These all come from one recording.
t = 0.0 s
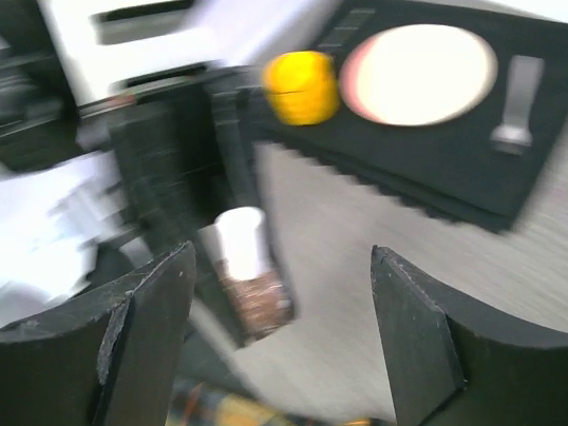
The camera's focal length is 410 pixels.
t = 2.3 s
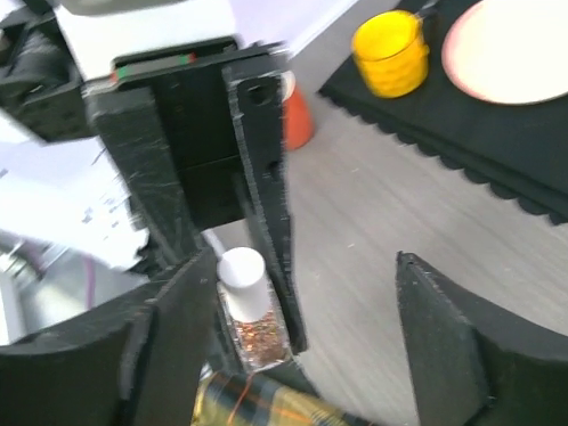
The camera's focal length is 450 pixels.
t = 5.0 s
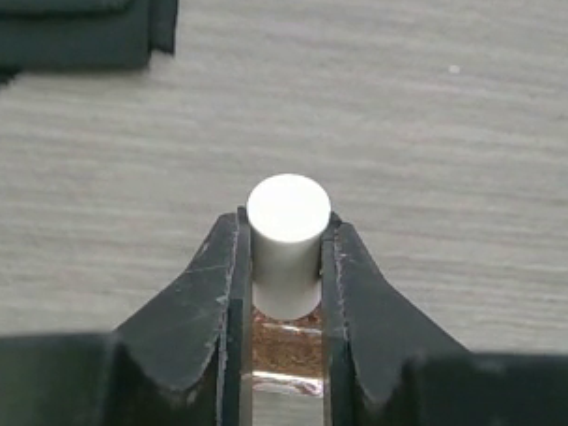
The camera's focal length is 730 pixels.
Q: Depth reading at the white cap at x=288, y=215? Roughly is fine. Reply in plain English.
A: The white cap at x=288, y=215 lies at roughly 0.13 meters from the camera.
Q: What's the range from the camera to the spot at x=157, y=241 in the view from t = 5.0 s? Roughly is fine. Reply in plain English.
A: From where the picture was taken, the spot at x=157, y=241 in the view from t = 5.0 s is about 0.24 meters away.
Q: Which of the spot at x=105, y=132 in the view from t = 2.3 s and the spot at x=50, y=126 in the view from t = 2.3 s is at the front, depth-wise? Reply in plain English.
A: Of the spot at x=105, y=132 in the view from t = 2.3 s and the spot at x=50, y=126 in the view from t = 2.3 s, nearest the camera position is the spot at x=105, y=132 in the view from t = 2.3 s.
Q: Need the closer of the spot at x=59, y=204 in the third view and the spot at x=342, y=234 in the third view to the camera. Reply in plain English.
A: Comparing the spot at x=59, y=204 in the third view and the spot at x=342, y=234 in the third view, the smaller distance from the camera belongs to the spot at x=342, y=234 in the third view.
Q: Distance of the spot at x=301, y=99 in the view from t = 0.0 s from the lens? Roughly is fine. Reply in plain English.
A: The camera sees the spot at x=301, y=99 in the view from t = 0.0 s at a depth of 0.61 meters.
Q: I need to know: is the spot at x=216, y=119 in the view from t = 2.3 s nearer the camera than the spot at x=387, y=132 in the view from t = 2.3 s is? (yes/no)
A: Yes.
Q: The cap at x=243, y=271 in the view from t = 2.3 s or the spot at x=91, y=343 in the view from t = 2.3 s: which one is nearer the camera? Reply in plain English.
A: Checking the cap at x=243, y=271 in the view from t = 2.3 s against the spot at x=91, y=343 in the view from t = 2.3 s, the one with less depth is the spot at x=91, y=343 in the view from t = 2.3 s.
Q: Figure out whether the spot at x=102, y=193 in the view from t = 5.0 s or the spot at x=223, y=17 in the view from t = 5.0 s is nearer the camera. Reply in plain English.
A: Weighing the spot at x=223, y=17 in the view from t = 5.0 s against the spot at x=102, y=193 in the view from t = 5.0 s for camera distance, the nearer is the spot at x=102, y=193 in the view from t = 5.0 s.
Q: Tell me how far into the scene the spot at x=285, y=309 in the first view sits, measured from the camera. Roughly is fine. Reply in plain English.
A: The camera is separated from the spot at x=285, y=309 in the first view by 0.20 meters.
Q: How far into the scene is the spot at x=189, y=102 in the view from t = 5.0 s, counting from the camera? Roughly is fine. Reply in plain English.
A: In camera coordinates, the spot at x=189, y=102 in the view from t = 5.0 s has a depth of 0.27 meters.
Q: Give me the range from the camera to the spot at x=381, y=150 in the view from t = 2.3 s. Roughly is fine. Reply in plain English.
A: The distance from the camera to the spot at x=381, y=150 in the view from t = 2.3 s is 0.61 meters.
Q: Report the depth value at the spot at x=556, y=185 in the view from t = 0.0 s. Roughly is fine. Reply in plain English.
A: Relative to the camera, the spot at x=556, y=185 in the view from t = 0.0 s sits at a depth of 0.51 meters.
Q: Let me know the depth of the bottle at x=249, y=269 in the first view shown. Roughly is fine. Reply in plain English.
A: Along the camera's viewing axis, the bottle at x=249, y=269 in the first view shown is 0.18 meters out.
